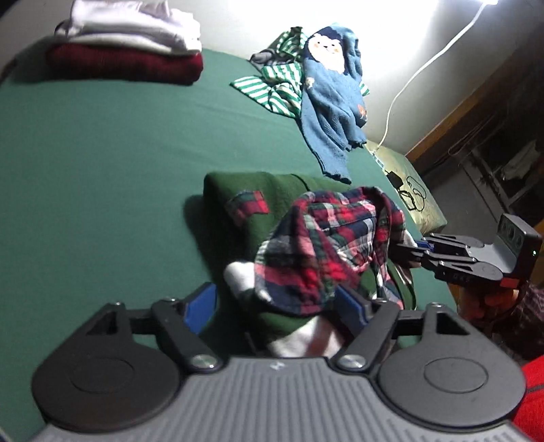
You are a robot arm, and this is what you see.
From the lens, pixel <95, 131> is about 0.21 metres away.
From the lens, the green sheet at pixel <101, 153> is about 0.20 metres away.
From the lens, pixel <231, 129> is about 0.34 metres away.
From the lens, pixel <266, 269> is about 0.17 metres away.
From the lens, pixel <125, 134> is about 0.23 metres away.
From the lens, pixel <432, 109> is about 1.06 metres away.
